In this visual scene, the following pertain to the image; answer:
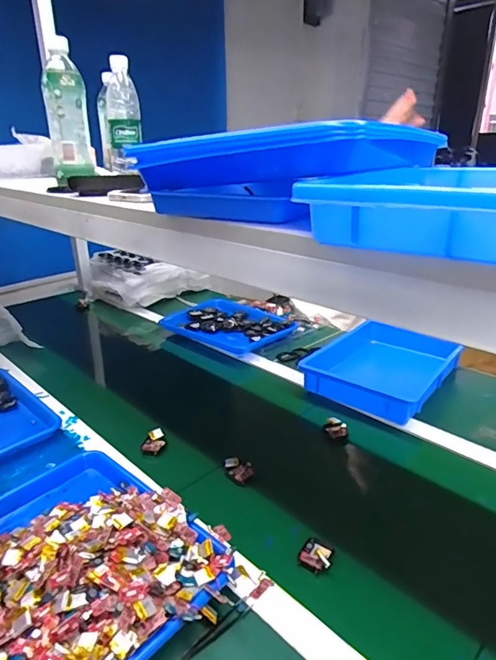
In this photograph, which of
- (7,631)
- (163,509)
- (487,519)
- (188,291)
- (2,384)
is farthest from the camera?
(188,291)

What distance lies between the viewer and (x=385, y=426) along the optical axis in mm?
846

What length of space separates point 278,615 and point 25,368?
876 millimetres

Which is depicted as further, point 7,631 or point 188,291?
point 188,291

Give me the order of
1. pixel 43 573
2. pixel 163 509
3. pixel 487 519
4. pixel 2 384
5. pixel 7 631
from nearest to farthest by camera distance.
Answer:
pixel 7 631
pixel 43 573
pixel 163 509
pixel 487 519
pixel 2 384

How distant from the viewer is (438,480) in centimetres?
75.2

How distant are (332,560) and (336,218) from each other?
0.439 m

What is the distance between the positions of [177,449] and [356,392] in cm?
33.9

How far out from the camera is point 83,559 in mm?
486

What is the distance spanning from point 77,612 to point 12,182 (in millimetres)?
850

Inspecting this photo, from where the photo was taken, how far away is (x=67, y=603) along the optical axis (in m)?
0.450

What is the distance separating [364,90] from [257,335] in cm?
208.7

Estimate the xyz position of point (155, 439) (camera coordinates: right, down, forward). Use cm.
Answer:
(-15.9, 18.9, 77.6)

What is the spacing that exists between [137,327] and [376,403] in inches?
32.75

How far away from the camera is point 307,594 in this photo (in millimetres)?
527

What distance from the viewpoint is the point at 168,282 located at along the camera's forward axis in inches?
54.42

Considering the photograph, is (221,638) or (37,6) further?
(37,6)

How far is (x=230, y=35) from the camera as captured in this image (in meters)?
2.232

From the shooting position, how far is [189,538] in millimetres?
553

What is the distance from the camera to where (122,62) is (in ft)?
2.709

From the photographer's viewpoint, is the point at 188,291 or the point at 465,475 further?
the point at 188,291

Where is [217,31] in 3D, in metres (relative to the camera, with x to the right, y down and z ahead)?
(-0.136, -1.352, 2.034)

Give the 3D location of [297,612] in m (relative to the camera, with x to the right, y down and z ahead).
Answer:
(0.056, 0.321, 0.510)
